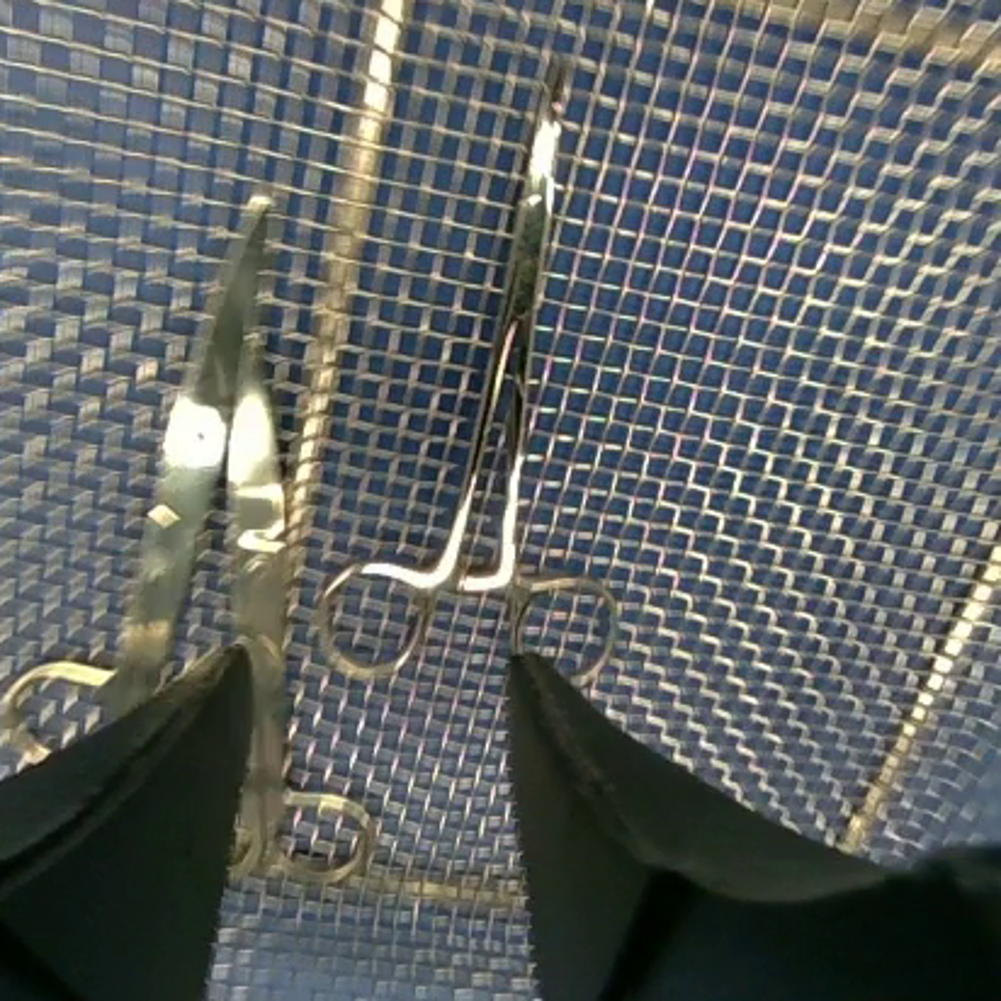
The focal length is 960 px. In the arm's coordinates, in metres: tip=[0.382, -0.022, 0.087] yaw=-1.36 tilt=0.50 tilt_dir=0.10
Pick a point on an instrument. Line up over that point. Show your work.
Instrument: at (448, 574)
Spot straight below the gripper: (377, 538)
Offset right in the image ≈ 0.016 m
Offset up in the image ≈ -0.008 m
Image right, in the arm's axes = (cos(yaw), sin(yaw)) = (cos(-1.36), sin(-1.36)) = (0.209, -0.978)
Image up, in the arm's axes = (-sin(yaw), cos(yaw)) = (0.978, 0.209)
Move = offset right · image right + offset up · image up = 0.016 · (0.209, -0.978) + (-0.008) · (0.978, 0.209) = (-0.004, -0.017) m
Target = tip + move = (0.382, -0.022) + (-0.004, -0.017) = (0.378, -0.039) m
Length of the move = √((-0.004)² + (-0.017)²) = 0.017 m
Lined up before the move (within 0.02 m)? 0.017 < 0.02, so yes
